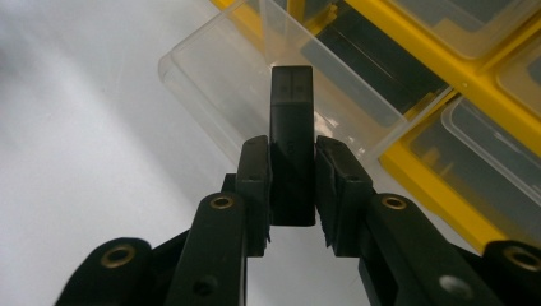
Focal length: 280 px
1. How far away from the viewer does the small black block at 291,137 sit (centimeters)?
Estimated at 8.8 cm.
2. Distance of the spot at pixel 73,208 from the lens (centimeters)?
Its depth is about 23.1 cm.
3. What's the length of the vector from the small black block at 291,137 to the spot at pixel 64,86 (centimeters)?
Approximately 27.6 cm.
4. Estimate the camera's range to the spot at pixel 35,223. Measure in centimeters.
Estimated at 22.8 cm.
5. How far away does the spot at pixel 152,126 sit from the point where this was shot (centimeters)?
The depth is 25.1 cm.
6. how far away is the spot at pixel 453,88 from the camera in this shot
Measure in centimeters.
Looks like 13.9 cm.
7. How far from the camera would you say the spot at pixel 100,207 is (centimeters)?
I'd estimate 23.1 cm.
